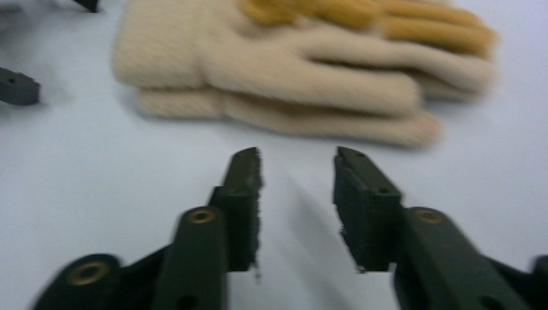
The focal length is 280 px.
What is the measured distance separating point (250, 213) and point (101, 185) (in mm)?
110

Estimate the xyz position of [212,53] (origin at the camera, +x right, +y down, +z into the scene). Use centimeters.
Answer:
(-3.0, -4.9, 13.6)

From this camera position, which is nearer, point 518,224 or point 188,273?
point 188,273

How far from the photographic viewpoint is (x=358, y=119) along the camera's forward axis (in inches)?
5.49

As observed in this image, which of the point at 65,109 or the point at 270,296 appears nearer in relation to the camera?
the point at 270,296

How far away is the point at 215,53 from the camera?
0.445 feet

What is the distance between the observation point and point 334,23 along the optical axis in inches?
5.63

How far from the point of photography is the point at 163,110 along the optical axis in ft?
0.518

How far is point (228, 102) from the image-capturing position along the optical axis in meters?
0.150

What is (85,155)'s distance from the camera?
155mm

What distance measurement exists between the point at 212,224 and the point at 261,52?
9.4 centimetres

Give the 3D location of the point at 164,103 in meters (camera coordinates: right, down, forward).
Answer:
(-0.061, -0.028, 0.157)

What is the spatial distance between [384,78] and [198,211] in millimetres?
112

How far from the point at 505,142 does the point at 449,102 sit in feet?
0.113

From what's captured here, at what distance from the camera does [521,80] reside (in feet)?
0.542

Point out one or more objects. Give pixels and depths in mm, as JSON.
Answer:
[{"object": "gloves", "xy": [291, 71], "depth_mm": 131}]

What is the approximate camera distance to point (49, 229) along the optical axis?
0.135m
